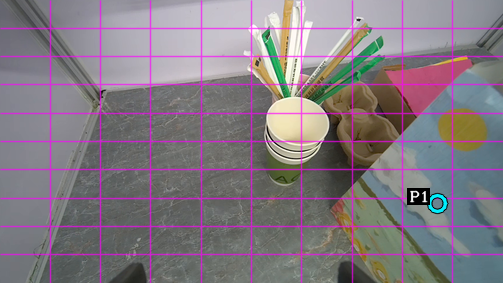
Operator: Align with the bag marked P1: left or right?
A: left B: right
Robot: B: right
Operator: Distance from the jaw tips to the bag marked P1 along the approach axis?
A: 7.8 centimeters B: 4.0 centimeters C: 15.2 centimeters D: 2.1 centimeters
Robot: A: 7.8 centimeters
